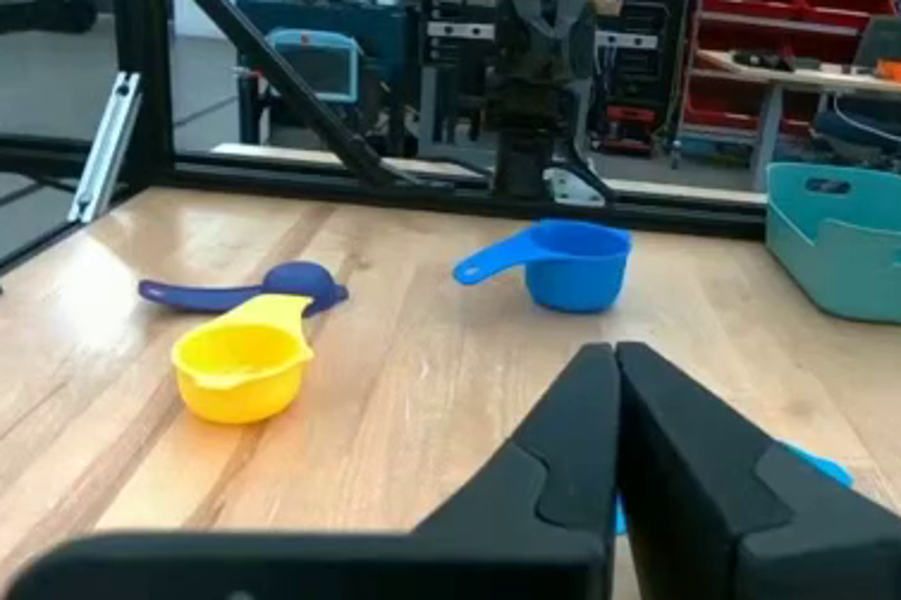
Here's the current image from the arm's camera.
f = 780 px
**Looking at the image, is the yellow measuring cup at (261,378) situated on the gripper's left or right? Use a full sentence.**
In this image, the yellow measuring cup at (261,378) sits on the gripper's left.

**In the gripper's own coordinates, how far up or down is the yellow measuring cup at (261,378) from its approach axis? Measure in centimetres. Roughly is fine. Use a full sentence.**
The up/down offset of the yellow measuring cup at (261,378) from the tool axis, in the gripper's own frame, is 14 cm down.

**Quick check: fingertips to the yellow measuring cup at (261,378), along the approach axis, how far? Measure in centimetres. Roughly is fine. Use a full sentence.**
Only counting the approach direction, the yellow measuring cup at (261,378) is forward of the fingertip plane by 24 cm.

